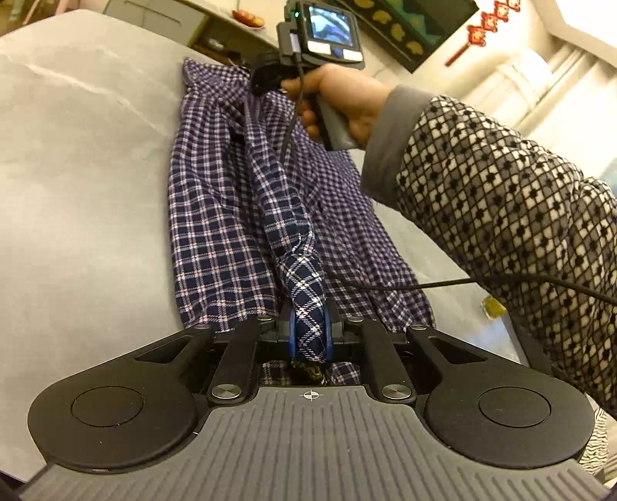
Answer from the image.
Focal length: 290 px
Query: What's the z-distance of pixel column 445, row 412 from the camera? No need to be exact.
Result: 5 centimeters
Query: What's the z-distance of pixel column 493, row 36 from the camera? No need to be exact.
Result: 150 centimeters
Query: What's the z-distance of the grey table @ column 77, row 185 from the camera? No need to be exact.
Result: 16 centimeters
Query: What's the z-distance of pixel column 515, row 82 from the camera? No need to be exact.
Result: 145 centimeters
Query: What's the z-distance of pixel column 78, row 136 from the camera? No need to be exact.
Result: 19 centimeters
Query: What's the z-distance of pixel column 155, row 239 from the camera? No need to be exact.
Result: 19 centimeters
